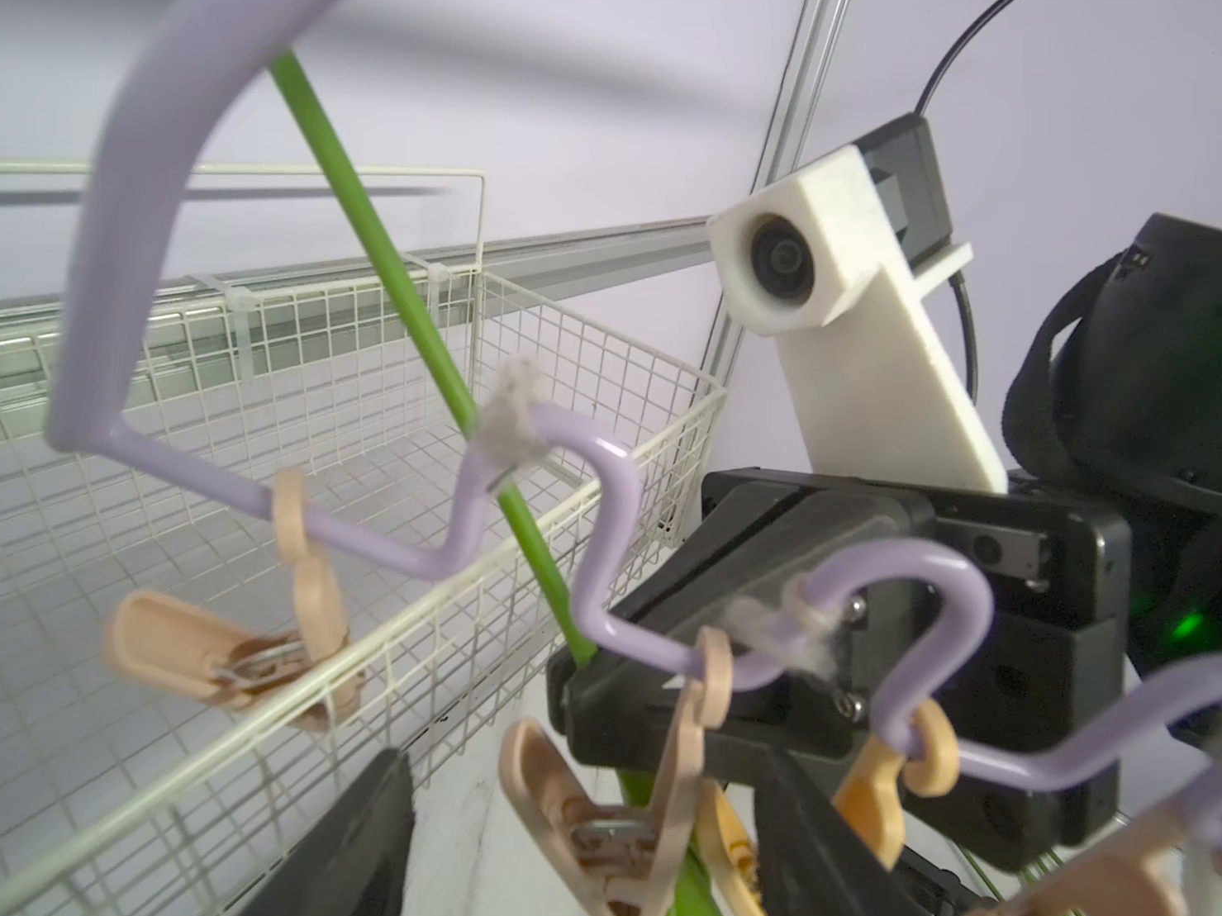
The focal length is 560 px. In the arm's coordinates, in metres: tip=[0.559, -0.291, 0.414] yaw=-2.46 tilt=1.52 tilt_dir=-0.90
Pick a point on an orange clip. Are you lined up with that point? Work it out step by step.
Orange clip: at (1110, 883)
Going straight down, the gripper lands at: (589, 779)
Offset right in the picture ≈ 0.091 m
Offset up in the picture ≈ -0.008 m
Picture right, in the arm's axes = (cos(yaw), sin(yaw)) = (cos(-2.46), sin(-2.46)) = (-0.777, -0.630)
Picture up, in the arm's axes = (-sin(yaw), cos(yaw)) = (0.630, -0.777)
Move = offset right · picture right + offset up · picture up = 0.091 · (-0.777, -0.630) + (-0.008) · (0.630, -0.777) = (-0.076, -0.051) m
Goal = tip + move = (0.559, -0.291) + (-0.076, -0.051) = (0.483, -0.342) m
Distance to move = √((-0.076)² + (-0.051)²) = 0.092 m
Lined up (within 0.02 m)? 0.092 ≥ 0.02, so no
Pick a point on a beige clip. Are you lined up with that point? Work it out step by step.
Beige clip: at (615, 849)
Going straight down, the gripper lands at: (589, 779)
Offset right in the picture ≈ 0.007 m
Offset up in the picture ≈ -0.001 m
Picture right, in the arm's axes = (cos(yaw), sin(yaw)) = (cos(-2.46), sin(-2.46)) = (-0.777, -0.630)
Picture up, in the arm's axes = (-sin(yaw), cos(yaw)) = (0.630, -0.777)
Move = offset right · picture right + offset up · picture up = 0.007 · (-0.777, -0.630) + (-0.001) · (0.630, -0.777) = (-0.006, -0.004) m
Goal = tip + move = (0.559, -0.291) + (-0.006, -0.004) = (0.553, -0.295) m
Distance to move = √((-0.006)² + (-0.004)²) = 0.007 m
Lined up (within 0.02 m)? 0.007 < 0.02, so yes
